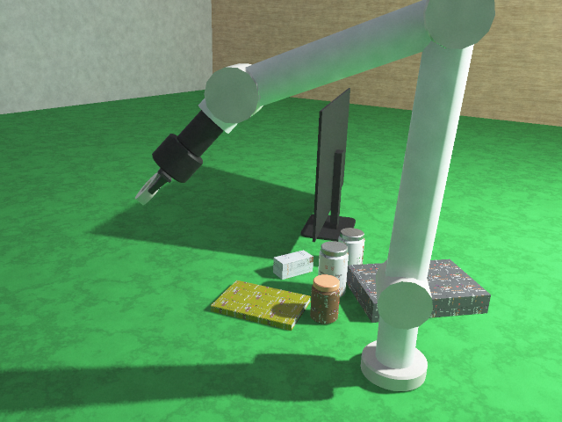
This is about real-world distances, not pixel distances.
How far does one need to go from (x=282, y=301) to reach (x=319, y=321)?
0.387 ft

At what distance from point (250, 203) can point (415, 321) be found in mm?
1159

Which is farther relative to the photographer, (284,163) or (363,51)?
(284,163)

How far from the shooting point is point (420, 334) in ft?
3.813

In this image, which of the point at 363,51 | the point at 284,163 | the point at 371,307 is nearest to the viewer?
the point at 363,51

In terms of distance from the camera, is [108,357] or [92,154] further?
[92,154]

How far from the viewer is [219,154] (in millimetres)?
2761

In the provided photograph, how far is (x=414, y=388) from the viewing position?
97.6 cm

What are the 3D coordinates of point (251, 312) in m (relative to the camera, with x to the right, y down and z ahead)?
(-0.071, 0.245, 1.202)

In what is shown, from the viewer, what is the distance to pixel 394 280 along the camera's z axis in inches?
36.08

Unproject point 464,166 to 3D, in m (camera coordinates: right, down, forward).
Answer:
(0.981, -0.237, 2.656)

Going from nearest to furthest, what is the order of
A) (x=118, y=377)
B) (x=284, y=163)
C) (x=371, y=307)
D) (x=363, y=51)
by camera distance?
(x=363, y=51) → (x=118, y=377) → (x=371, y=307) → (x=284, y=163)

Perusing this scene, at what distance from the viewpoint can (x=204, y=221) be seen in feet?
5.916

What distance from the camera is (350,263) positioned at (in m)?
1.448

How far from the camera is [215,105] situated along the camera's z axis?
35.73 inches

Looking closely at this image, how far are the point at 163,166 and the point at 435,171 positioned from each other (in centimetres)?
48.9

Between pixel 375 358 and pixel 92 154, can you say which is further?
pixel 92 154

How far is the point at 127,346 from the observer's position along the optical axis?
1.086 metres

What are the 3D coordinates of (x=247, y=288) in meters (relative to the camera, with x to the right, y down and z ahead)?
(-0.089, 0.205, 1.311)

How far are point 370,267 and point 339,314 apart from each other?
0.190 metres

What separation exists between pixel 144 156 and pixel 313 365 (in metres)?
1.921

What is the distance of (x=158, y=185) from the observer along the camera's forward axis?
0.931 meters

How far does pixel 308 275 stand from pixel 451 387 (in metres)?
0.533
